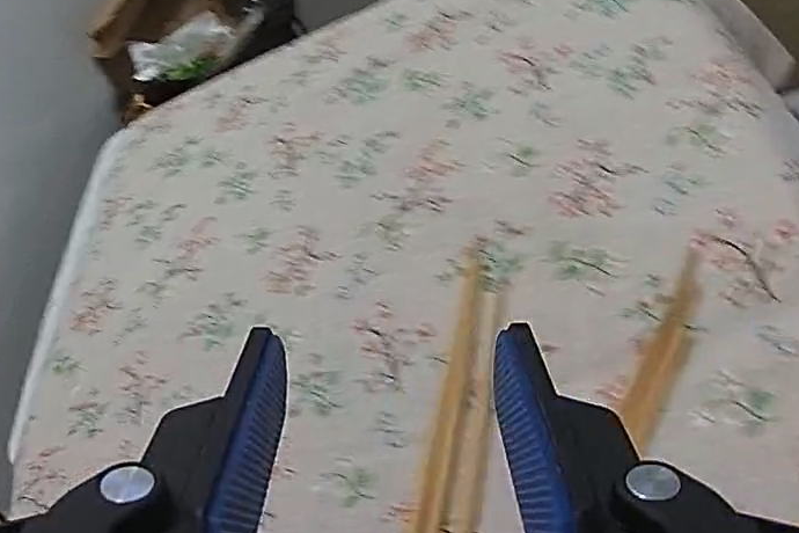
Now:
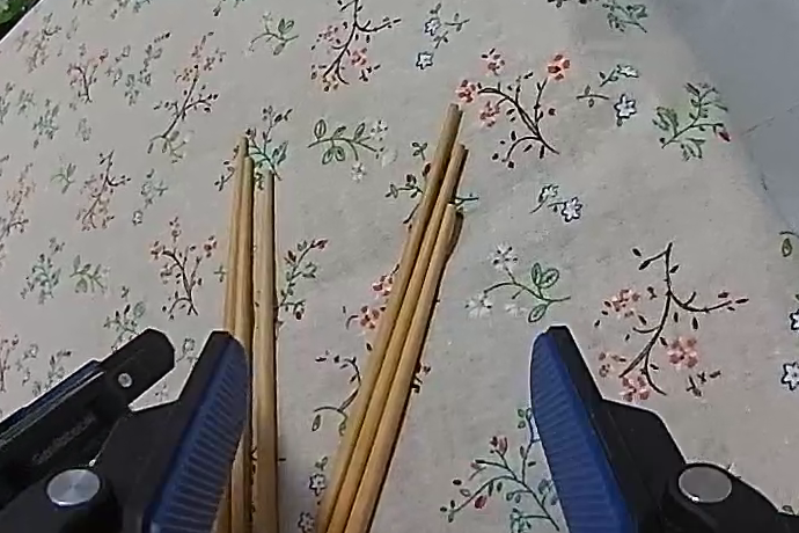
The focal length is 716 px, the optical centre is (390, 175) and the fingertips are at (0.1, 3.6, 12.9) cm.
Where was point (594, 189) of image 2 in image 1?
out of view
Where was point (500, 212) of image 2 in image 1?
[727, 343]
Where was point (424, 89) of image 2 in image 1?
[663, 231]
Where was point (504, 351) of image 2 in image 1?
[716, 457]
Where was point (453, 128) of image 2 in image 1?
[689, 268]
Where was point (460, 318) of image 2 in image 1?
[682, 426]
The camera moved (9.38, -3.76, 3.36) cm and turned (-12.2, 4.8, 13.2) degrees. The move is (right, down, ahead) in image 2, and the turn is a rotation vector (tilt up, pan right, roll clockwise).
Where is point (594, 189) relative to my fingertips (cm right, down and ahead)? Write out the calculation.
Match in image 1: out of view, so can't triangulate
Depth ≈ 26.7 cm
Right of the camera ≈ 7.8 cm
Down from the camera ≈ 0.5 cm
From the fingertips = (right, down, depth) - fingertips = (7.8, 0.5, 26.7) - (0.1, 3.6, 12.9) = (7.7, -3.1, 13.8) cm
Is that point where the fingertips would close? no
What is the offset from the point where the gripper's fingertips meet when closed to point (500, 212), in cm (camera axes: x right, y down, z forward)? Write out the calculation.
Match in image 1: (727, 343)
Lens distortion: too large to triangulate
Depth ≈ 29.0 cm
Right of the camera = (x - centre x) * depth / focal length = (500 - 390) * 29.0 / 716 = 4.5 cm
Down from the camera = (y - centre y) * depth / focal length = (212 - 175) * 29.0 / 716 = 1.5 cm
From the fingertips = (right, down, depth) - fingertips = (4.5, 1.5, 29.0) - (0.1, 3.6, 12.9) = (4.4, -2.1, 16.1) cm
Is that point where the fingertips would close? no
